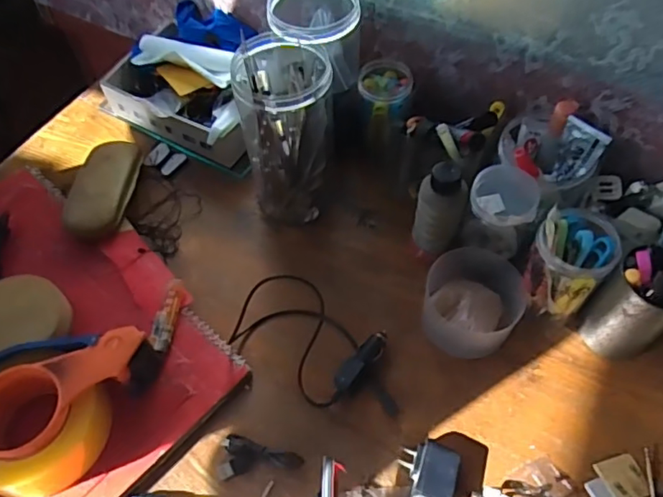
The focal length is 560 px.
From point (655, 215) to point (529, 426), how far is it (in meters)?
0.25

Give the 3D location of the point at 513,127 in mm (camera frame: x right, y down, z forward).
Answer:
(195, -130, 602)

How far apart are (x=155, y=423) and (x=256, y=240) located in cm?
24.0

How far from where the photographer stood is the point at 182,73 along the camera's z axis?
29.37 inches

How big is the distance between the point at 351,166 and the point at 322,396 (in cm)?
28.5

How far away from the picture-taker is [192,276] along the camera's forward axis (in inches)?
24.94

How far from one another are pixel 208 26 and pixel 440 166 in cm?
38.0

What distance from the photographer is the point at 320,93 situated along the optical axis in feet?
1.75

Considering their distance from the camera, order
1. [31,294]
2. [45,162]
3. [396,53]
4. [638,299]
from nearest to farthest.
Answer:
1. [638,299]
2. [31,294]
3. [396,53]
4. [45,162]

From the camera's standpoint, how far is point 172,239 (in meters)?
0.66

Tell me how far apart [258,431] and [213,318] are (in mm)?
134

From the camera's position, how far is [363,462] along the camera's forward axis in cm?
51.0

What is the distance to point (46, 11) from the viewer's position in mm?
932

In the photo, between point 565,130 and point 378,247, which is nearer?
point 565,130

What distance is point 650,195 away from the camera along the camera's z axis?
577 millimetres

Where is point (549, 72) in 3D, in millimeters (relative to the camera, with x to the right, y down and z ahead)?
(229, -185, 588)

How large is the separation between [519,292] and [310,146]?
26.1 cm

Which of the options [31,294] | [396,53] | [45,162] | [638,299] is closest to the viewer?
[638,299]

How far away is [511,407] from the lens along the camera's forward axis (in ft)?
1.78

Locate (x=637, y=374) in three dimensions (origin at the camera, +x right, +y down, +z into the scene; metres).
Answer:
(0.302, 0.125, 0.554)

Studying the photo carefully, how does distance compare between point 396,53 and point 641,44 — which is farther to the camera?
point 396,53

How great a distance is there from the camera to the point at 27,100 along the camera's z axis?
1.50 metres

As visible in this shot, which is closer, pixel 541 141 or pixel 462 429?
pixel 462 429
